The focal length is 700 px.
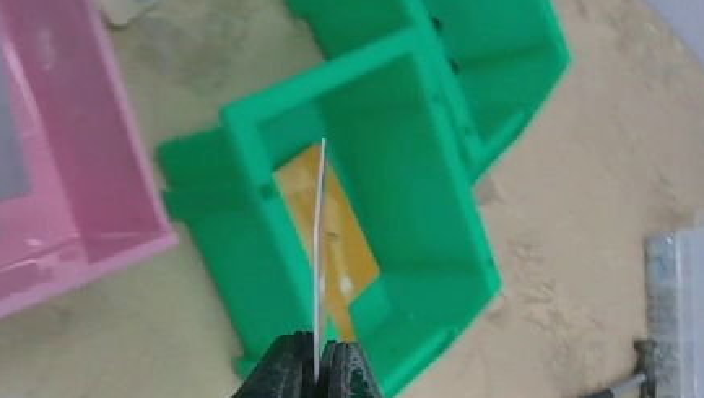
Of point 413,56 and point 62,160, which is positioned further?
point 413,56

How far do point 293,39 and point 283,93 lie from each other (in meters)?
0.12

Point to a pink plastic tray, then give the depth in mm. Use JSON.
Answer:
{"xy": [93, 86], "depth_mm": 244}

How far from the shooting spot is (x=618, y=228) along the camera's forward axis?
630mm

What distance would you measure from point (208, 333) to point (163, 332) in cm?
2.4

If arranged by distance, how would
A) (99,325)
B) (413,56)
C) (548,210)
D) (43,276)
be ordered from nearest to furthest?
(43,276)
(99,325)
(413,56)
(548,210)

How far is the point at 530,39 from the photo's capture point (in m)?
0.43

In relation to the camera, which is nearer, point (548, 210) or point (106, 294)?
point (106, 294)

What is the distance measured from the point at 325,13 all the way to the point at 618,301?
0.40 metres

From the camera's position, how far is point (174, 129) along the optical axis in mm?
329

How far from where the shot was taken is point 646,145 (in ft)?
2.23

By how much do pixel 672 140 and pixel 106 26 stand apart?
60.4cm

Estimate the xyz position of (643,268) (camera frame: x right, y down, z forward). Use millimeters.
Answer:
(277, 67, 660)

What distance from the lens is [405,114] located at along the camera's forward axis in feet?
1.14

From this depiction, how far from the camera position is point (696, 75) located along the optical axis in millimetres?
781

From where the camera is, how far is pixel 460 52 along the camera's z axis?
0.46 meters

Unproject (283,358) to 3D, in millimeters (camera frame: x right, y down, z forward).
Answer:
(-12, 28, 120)

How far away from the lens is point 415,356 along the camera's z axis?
0.37 m
